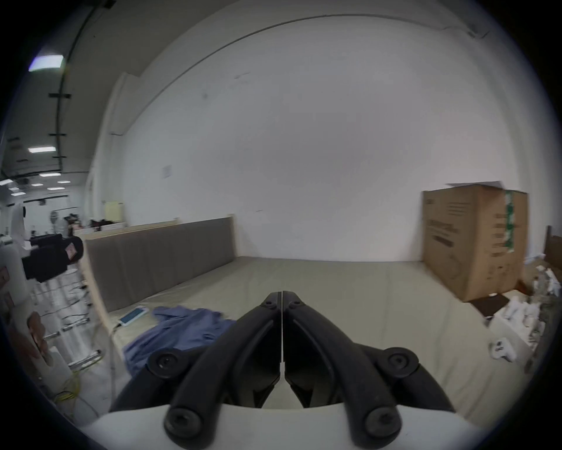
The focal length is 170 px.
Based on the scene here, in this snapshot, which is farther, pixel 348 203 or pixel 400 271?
pixel 348 203

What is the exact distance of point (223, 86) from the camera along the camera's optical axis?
134.7cm

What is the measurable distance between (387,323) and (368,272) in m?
0.48

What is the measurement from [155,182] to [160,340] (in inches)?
93.99

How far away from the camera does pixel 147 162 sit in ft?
6.62

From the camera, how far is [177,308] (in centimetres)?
55.5

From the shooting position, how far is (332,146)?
107.0cm

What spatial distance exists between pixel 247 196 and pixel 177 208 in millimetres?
1043

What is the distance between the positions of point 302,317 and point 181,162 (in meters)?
2.14

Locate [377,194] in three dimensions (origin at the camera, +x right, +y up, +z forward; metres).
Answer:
(0.659, 0.213, 1.001)

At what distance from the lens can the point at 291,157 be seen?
1194 millimetres

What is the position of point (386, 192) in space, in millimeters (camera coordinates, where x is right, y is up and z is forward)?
(722, 221, 975)

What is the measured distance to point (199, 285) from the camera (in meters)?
0.84

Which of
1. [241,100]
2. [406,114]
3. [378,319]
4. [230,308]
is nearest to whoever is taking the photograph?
[378,319]

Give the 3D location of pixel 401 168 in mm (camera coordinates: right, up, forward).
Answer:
(833, 389, 908)

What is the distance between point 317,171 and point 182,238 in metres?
1.01

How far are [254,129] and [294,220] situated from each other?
860mm

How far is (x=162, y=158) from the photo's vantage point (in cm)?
182.7

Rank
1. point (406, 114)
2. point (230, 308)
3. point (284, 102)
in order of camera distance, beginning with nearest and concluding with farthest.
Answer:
point (230, 308) < point (406, 114) < point (284, 102)

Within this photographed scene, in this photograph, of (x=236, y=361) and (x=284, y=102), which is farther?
(x=284, y=102)

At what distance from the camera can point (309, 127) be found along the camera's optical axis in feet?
3.64

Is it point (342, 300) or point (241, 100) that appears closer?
point (342, 300)

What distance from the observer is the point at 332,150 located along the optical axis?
1.08 m
